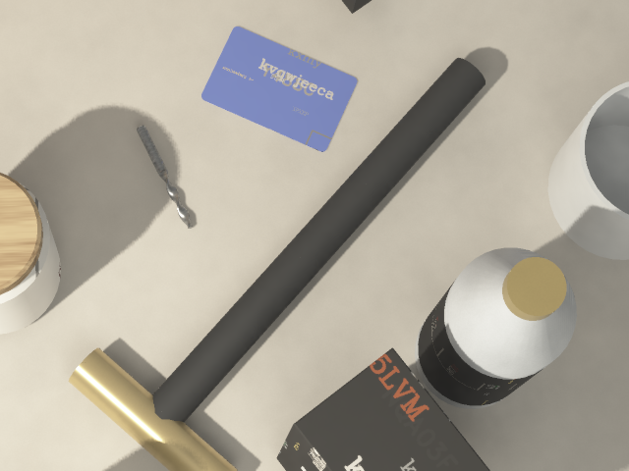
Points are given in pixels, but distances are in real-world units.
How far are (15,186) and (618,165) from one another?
1.257 feet

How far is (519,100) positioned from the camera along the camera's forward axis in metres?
1.067

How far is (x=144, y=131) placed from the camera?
103.8 cm

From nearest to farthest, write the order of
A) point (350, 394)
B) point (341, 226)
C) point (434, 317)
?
point (350, 394) < point (434, 317) < point (341, 226)

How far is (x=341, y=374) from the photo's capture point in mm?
1018

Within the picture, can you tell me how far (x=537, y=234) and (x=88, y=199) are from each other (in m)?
0.279

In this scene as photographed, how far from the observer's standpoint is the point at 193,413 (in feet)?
3.298

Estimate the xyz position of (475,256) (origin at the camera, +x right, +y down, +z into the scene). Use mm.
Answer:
(100, 13, 1041)

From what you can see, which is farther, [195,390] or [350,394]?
[195,390]

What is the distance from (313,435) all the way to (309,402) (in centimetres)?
17.1

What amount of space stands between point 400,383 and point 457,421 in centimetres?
17.5

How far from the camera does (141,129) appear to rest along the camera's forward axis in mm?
1038

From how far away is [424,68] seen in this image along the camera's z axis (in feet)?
3.503

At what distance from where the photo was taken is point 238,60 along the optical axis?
1059 mm

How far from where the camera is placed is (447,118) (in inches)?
40.90

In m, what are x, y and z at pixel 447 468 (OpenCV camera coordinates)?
(0.067, 0.117, 0.842)

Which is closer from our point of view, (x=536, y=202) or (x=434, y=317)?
(x=434, y=317)
